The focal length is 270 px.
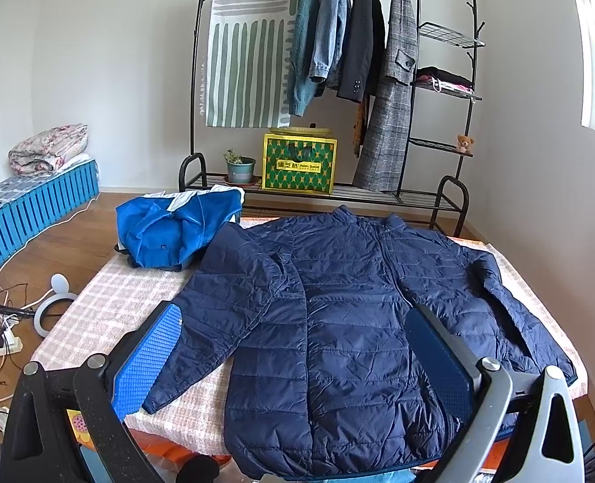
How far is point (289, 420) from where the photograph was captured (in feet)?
0.94

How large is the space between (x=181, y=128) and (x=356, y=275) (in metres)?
1.54

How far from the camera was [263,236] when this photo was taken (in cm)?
67.4

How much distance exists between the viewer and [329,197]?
1.26m

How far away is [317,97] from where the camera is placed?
4.343 feet

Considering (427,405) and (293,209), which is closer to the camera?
(427,405)

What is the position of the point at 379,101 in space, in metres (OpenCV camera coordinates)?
(0.332, -0.557, 0.945)

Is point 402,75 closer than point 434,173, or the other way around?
point 402,75

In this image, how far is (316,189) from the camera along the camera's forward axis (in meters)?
1.25

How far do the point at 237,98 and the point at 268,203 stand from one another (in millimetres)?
684

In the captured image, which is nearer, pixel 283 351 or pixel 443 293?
pixel 283 351

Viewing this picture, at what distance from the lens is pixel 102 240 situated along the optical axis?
120.0 cm

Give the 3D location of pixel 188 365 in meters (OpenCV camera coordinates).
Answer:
(-0.165, 0.191, 0.359)

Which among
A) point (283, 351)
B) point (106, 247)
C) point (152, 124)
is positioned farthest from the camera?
point (152, 124)

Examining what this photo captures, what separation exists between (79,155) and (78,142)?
11.5cm

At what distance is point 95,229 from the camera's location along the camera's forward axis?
1292mm

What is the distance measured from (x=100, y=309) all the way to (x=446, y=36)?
1705mm

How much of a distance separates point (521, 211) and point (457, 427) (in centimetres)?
154.3

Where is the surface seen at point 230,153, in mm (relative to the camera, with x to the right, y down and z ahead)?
(-342, -445, 1299)

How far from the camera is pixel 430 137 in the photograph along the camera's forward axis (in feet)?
5.10

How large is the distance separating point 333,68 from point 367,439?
1.07 metres

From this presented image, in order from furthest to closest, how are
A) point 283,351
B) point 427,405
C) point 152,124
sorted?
1. point 152,124
2. point 283,351
3. point 427,405

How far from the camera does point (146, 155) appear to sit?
1634 millimetres
